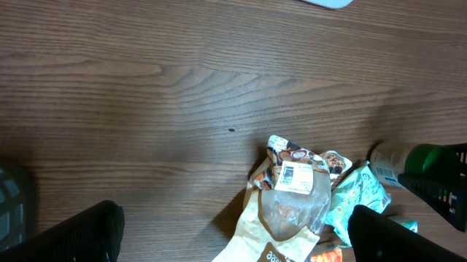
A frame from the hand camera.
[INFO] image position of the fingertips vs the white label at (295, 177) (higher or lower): lower
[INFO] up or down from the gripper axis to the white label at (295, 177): down
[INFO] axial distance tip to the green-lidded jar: 0.181 m
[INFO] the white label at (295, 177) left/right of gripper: right
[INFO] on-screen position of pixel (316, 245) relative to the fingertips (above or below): below
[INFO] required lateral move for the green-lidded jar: right
